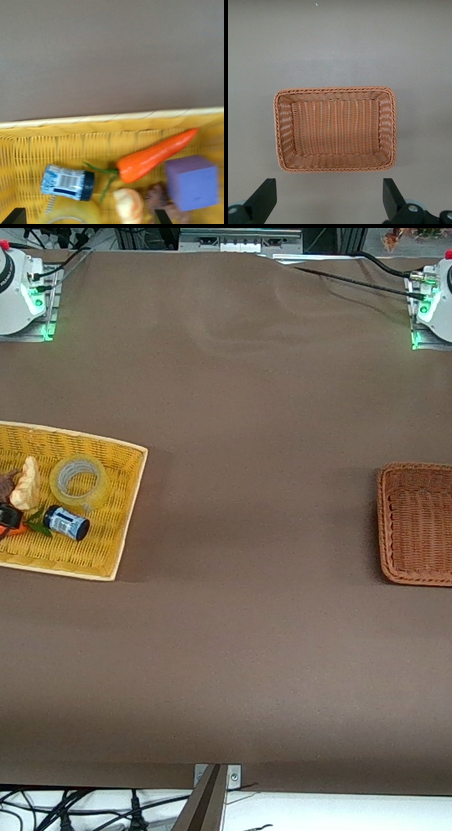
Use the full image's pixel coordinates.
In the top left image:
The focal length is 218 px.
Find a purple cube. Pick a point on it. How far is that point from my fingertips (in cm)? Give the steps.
Where the fingertips would meet: at (92, 214), depth ≈ 16.4 cm
Purple cube: at (193, 182), depth ≈ 31.7 cm
Ahead = object depth - fingertip depth = 31.7 - 16.4 = 15.3 cm
Right of the fingertips ≈ 13.8 cm
Down from the fingertips ≈ 0.9 cm
Total distance = sqrt(ahead^2 + right^2 + down^2) = sqrt(15.3^2 + 13.8^2 + 0.9^2) = 20.6 cm
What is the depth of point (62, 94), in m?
0.34
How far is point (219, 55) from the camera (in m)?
0.34
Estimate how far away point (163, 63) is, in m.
0.34
